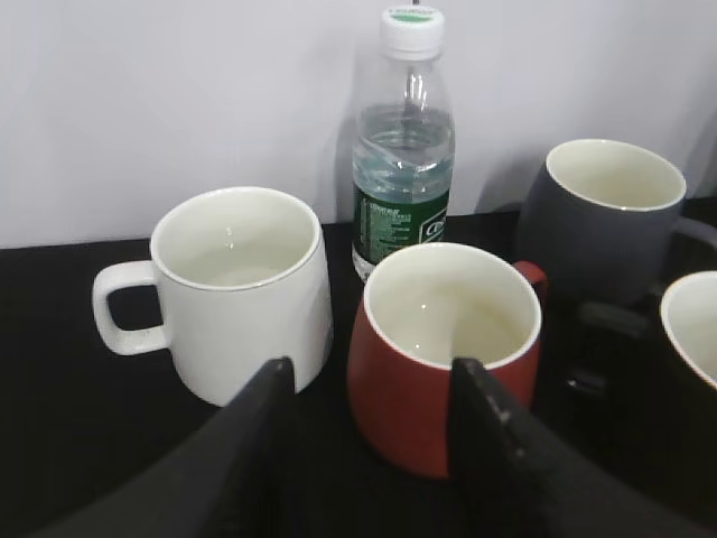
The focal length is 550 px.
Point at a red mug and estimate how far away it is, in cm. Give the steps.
Pixel: (443, 348)
Edges: (424, 475), (462, 244)
Size in pixels = sqrt((462 - 424)**2 + (475 - 244)**2) = 234 px
Actual size ~ 10.4 cm
Distance = focal length * actual size / size in pixels = 550 * 10.4 / 234 = 24.4 cm
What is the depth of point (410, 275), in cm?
25.9
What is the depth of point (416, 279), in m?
0.26
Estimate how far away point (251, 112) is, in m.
0.34
